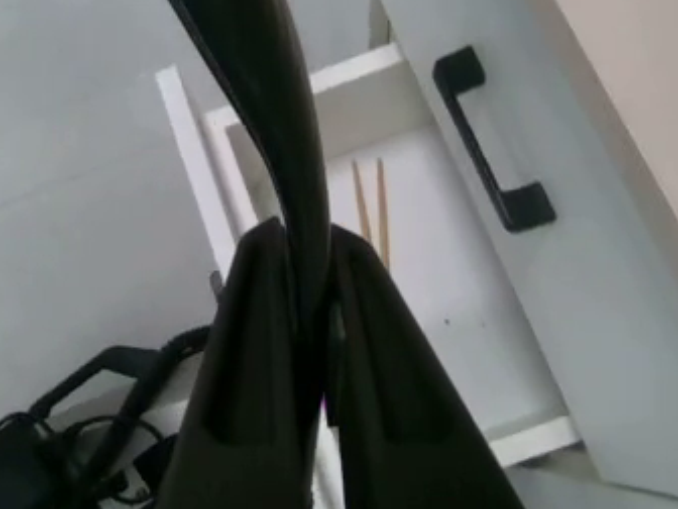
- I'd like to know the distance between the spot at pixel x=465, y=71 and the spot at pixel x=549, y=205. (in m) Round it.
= 0.08
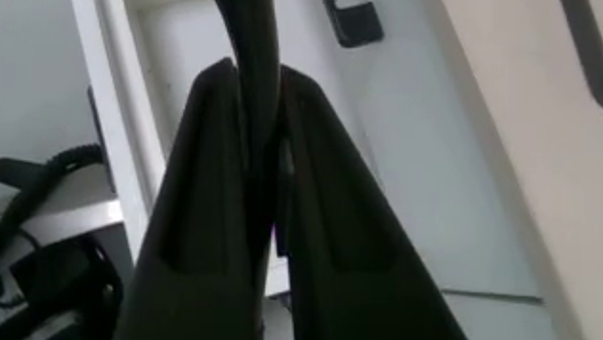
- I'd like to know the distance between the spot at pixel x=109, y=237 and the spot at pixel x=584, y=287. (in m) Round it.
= 0.63
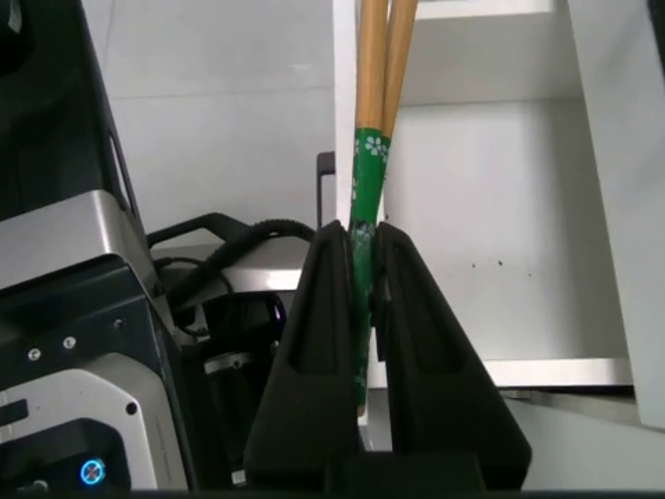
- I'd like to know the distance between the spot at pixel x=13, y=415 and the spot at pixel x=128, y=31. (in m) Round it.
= 1.05
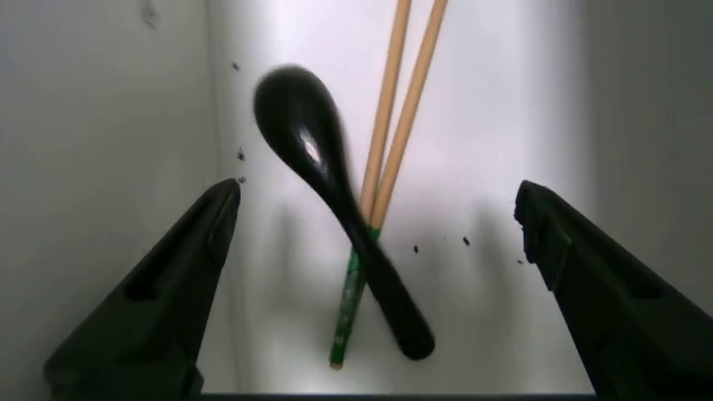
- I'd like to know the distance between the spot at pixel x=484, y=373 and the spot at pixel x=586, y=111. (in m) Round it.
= 0.14
